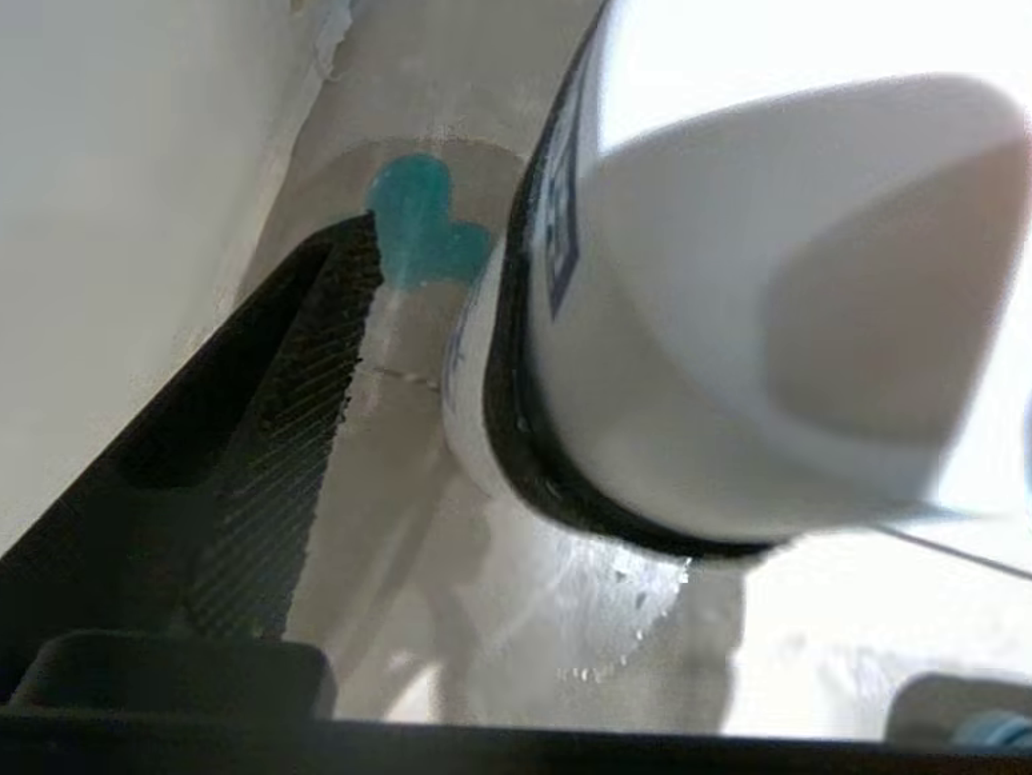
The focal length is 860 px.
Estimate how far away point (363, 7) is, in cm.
30.2
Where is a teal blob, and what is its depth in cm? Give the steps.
Location: (434, 250)
Endpoints: (413, 155), (442, 278)
Apparent size = √((442 − 413)² + (278 − 155)²) = 126 px
Real size ≈ 4.4 cm
Distance = focal length × real size ÷ apparent size = 860 × 4.4 ÷ 126 = 30.0 cm
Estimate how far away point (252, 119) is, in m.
0.27
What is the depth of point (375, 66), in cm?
29.8
